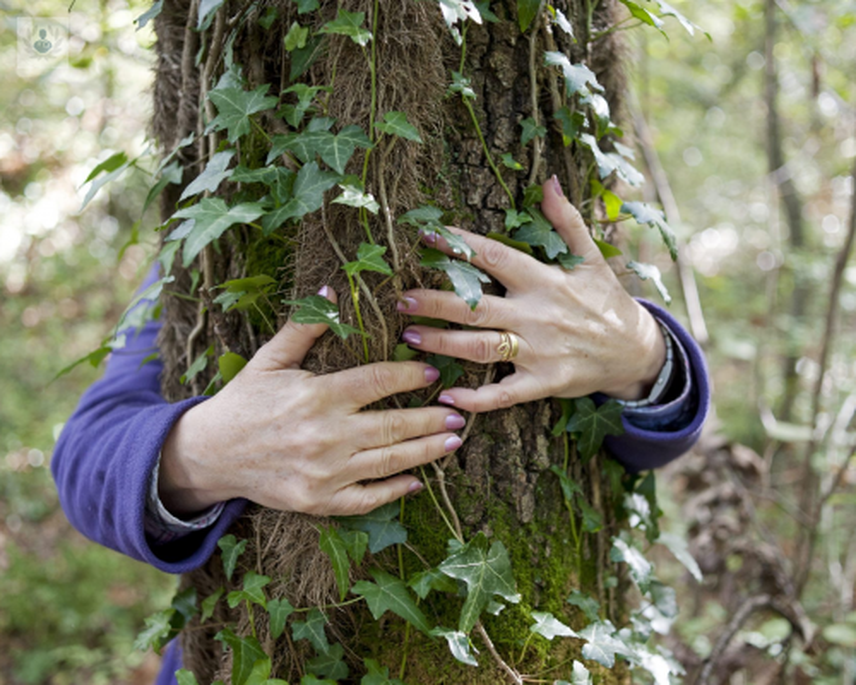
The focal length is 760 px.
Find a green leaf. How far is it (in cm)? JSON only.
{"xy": [481, 576], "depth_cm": 45.4}
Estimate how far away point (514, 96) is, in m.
0.49
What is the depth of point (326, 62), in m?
0.45
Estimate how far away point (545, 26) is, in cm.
48.5
